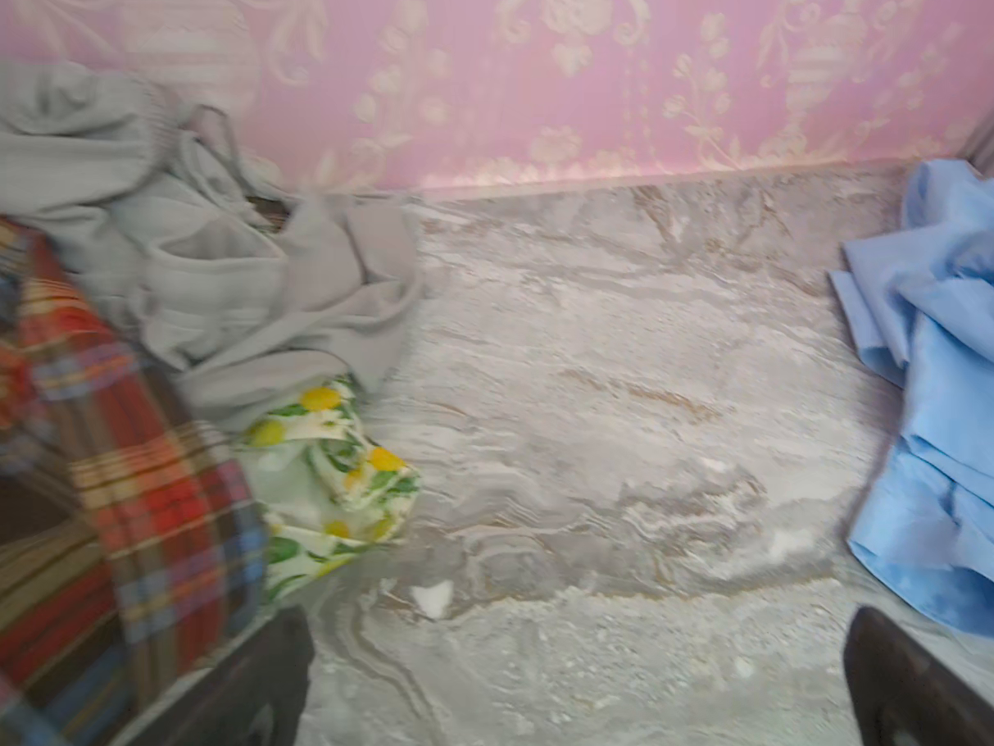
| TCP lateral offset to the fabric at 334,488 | 12.8 centimetres left. |
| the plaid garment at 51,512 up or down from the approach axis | Down. |
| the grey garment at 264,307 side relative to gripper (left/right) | Left. |
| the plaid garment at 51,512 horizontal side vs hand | Left. |
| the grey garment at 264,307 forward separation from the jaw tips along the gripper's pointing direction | 22.7 centimetres. |
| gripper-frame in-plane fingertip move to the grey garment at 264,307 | 17.6 centimetres left, then 4.6 centimetres down. |
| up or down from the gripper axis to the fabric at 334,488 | Down. |
